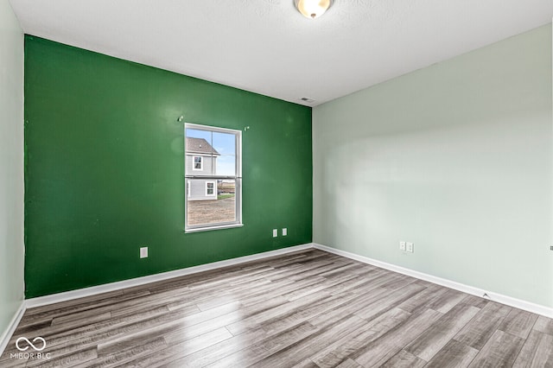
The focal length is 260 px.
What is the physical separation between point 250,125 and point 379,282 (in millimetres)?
2809

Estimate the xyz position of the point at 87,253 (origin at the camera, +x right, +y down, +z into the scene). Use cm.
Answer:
(-203, 75, 282)

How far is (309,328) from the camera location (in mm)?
2174

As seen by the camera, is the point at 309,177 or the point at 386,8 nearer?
the point at 386,8

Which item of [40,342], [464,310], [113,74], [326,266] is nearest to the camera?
[40,342]

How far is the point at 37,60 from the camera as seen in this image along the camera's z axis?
2.59 m

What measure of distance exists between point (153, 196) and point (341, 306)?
247 cm

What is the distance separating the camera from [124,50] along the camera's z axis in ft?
9.28

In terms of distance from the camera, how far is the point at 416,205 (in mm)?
3330

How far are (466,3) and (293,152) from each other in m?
2.94

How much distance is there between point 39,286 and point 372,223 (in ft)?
13.0

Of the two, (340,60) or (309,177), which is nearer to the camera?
(340,60)

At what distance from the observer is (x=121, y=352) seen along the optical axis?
1.86m

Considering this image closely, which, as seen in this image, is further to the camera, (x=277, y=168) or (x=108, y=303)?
(x=277, y=168)

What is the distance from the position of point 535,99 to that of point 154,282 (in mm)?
4399

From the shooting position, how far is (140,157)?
3131 mm

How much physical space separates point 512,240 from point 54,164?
4610 mm

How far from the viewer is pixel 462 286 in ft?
9.52

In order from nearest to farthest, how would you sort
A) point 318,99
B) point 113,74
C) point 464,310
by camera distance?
point 464,310 → point 113,74 → point 318,99

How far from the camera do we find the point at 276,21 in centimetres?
233

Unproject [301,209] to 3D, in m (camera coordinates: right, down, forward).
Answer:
(0.46, 0.46, 4.75)

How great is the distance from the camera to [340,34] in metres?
2.52

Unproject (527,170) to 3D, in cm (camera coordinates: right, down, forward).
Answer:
(236, -13, 248)
